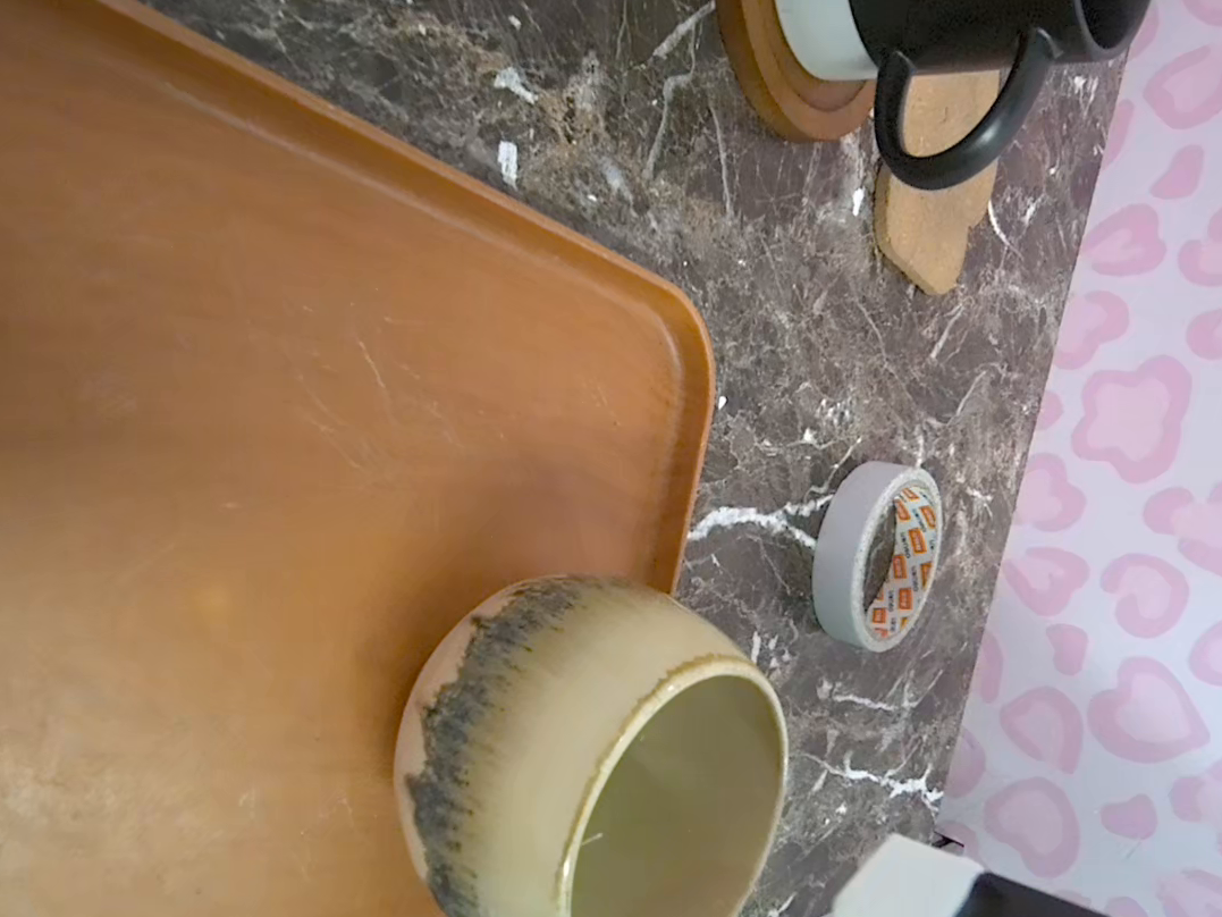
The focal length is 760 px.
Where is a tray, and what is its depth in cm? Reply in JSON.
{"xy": [103, 397], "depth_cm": 16.2}
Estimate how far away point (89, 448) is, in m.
0.163
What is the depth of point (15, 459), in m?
0.154
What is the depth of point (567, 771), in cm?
16.9
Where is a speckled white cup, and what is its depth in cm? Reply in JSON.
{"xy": [595, 733], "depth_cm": 17.1}
